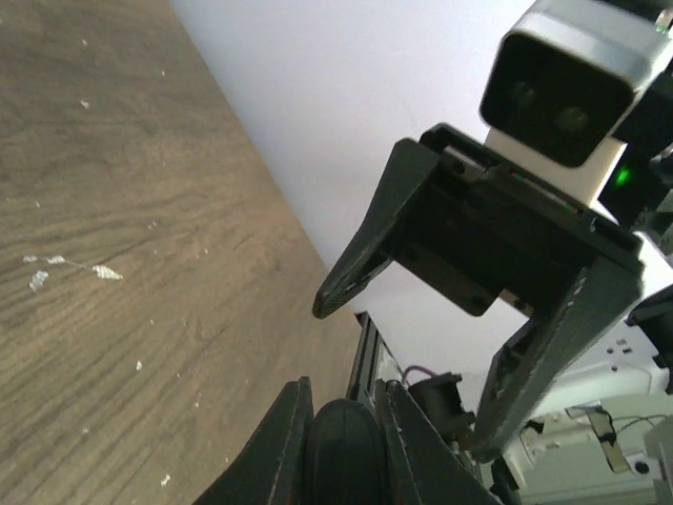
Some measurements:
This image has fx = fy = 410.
Where along the depth axis is pixel (588, 383), counting from the camera?
(a) 200 millimeters
(b) 400 millimeters
Answer: b
So how far away from us is pixel (130, 190) in this picture?
(a) 178 millimeters
(b) 363 millimeters
Answer: b
How much is the distance from pixel (588, 383) to pixel (654, 113)?
(a) 777 millimeters
(b) 3638 millimeters
(c) 359 millimeters
(d) 1682 millimeters
Answer: c
What depth does the camera see pixel (325, 19) at?
(a) 639 millimeters
(b) 1117 millimeters
(c) 3416 millimeters
(d) 1953 millimeters
Answer: a
Pixel (130, 190) to pixel (253, 344), how far?
(a) 93 millimeters
(b) 187 millimeters
(c) 46 millimeters
Answer: b
What is the depth value of pixel (654, 113)?
(a) 27 millimeters
(b) 73 millimeters
(c) 120 millimeters
(d) 44 millimeters
Answer: c
